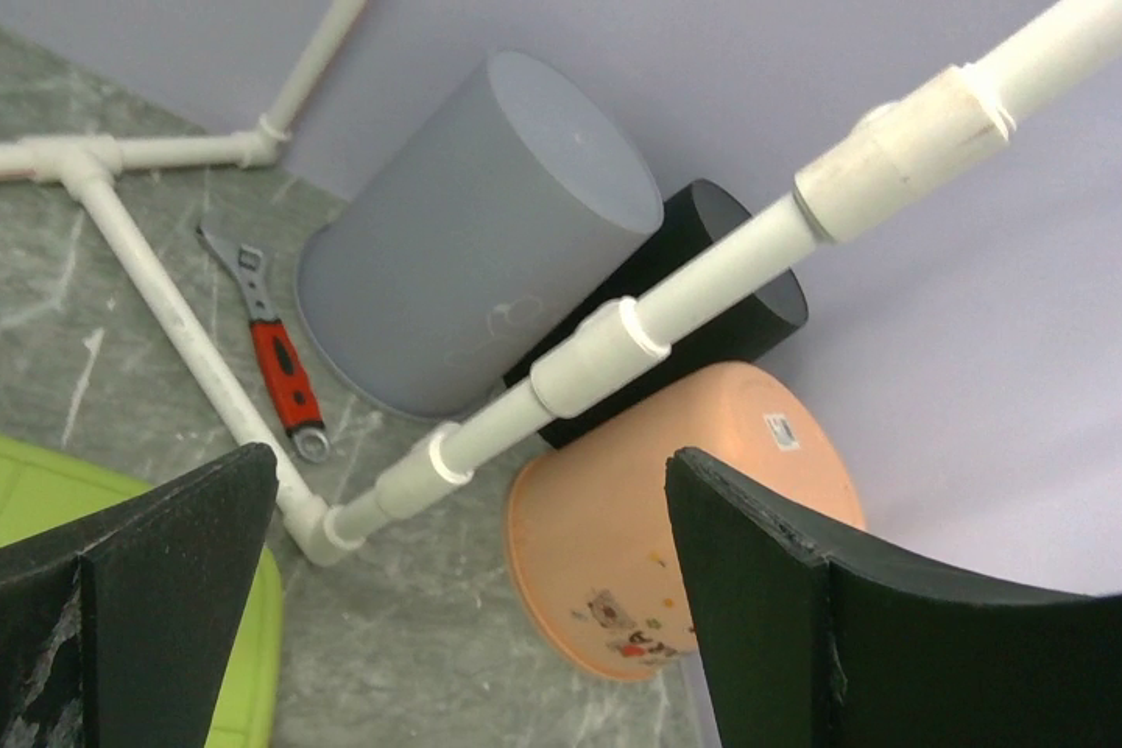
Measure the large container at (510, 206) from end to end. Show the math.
Physical size ≈ 32.5 cm
Edge pixels: (341, 373), (600, 114)
Size in the image = √((600 - 341)² + (373 - 114)²) = 366 px
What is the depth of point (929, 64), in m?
0.68
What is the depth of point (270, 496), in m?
0.15
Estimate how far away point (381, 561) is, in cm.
54.4
